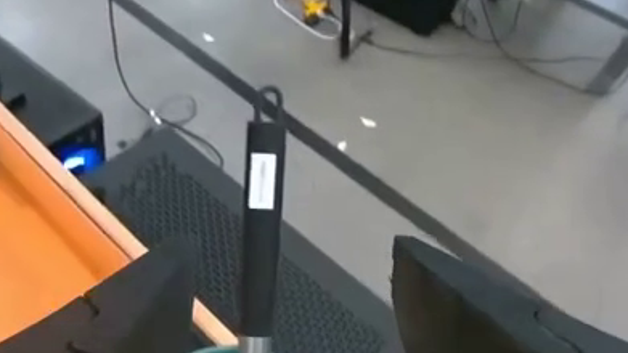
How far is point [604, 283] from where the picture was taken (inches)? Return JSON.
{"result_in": 66}
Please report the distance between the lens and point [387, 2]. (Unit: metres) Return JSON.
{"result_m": 2.32}
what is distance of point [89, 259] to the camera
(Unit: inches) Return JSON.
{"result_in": 16}
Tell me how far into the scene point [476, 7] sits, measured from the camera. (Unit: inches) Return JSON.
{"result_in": 102}
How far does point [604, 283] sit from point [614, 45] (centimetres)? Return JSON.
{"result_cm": 141}
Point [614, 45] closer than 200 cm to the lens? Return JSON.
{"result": false}
